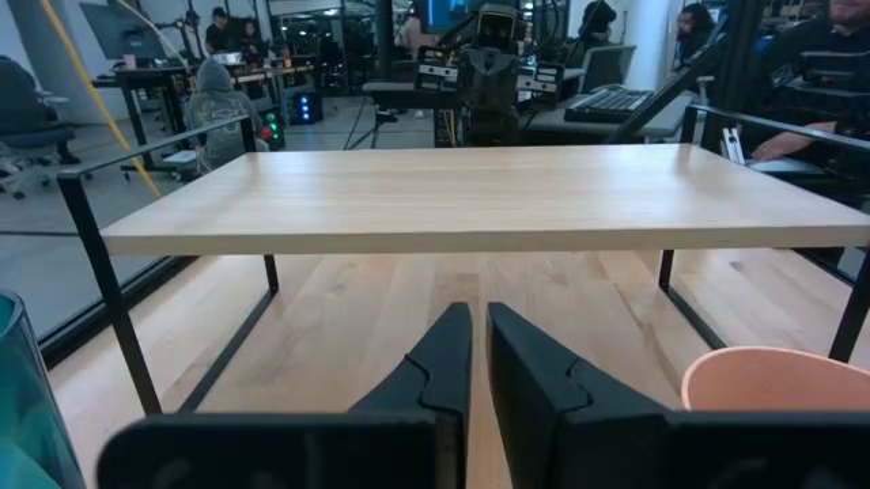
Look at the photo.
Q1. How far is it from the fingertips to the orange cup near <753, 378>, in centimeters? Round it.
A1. 12 cm in a straight line.

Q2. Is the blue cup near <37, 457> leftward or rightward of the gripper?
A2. Easy: left.

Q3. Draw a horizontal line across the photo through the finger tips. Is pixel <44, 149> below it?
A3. No.

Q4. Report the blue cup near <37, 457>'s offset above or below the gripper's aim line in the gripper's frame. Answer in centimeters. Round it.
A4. It's 6 cm down.

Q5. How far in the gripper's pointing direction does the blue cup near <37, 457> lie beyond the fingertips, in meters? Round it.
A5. 0.02 m from the fingertips.

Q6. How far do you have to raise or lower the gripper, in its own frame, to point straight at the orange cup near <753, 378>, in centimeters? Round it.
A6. It's 4 cm down.

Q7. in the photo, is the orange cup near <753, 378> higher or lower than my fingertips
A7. In the photo, the orange cup near <753, 378> appears lower than the fingertips.

